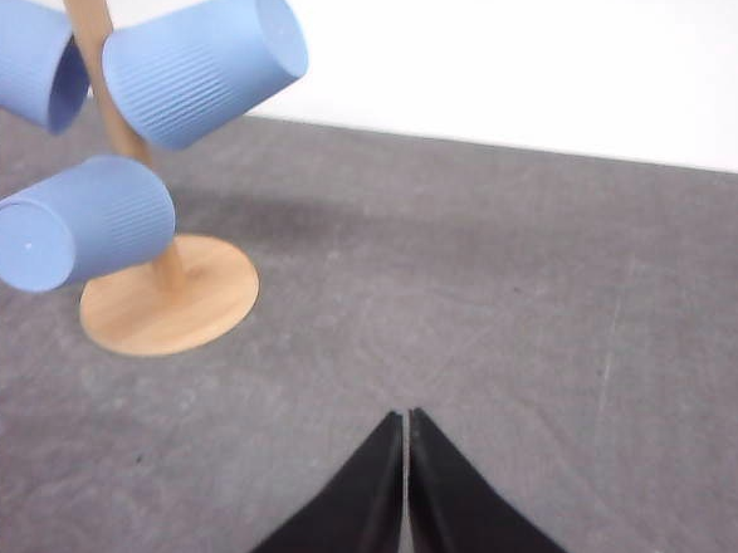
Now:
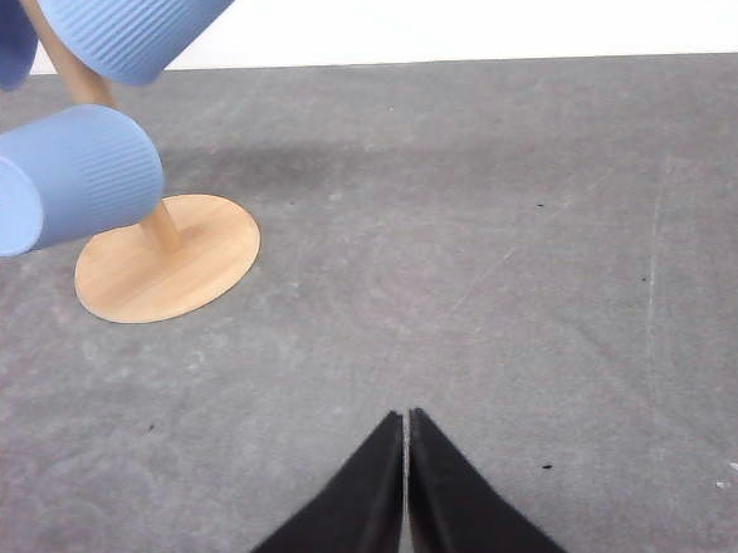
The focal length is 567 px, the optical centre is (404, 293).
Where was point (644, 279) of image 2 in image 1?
[599, 373]
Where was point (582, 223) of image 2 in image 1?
[552, 312]
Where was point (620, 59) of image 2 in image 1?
[602, 161]
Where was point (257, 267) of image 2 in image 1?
[253, 315]
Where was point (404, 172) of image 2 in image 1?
[397, 241]
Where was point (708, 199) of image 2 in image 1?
[664, 304]
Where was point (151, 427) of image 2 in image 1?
[139, 460]
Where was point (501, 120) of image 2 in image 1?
[490, 203]
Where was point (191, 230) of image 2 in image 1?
[196, 272]
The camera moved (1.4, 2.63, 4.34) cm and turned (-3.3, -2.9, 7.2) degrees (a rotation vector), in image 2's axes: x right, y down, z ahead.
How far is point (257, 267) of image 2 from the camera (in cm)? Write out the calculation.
Same point in image 1: (253, 315)
Lens distortion: small
Without the rotation = (253, 315) rotated by (3.3, 2.9, -7.2) degrees = (285, 299)
Disparity in y = 299 - 267 = 32 px
Pixels from centre = 299 - 293 = 6 px
Depth = (focal length * move down - pixels from centre * move ahead) / disparity = (567 * 2.63 - 6 * 4.34) / 32 = (1491.21 - 26.04) / 32 = 1465.17 / 32 = 45.8 cm
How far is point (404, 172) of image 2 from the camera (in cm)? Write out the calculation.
Same point in image 1: (397, 241)
Lens distortion: small
Without the rotation = (397, 241) rotated by (3.3, 2.9, -7.2) degrees = (417, 207)
Disparity in y = 207 - 172 = 35 px
Pixels from centre = 207 - 293 = -86 px
Depth = (focal length * move down - pixels from centre * move ahead) / disparity = (567 * 2.63 - (-86) * 4.34) / 35 = (1491.21 - (-373.24)) / 35 = 1864.45 / 35 = 53.3 cm
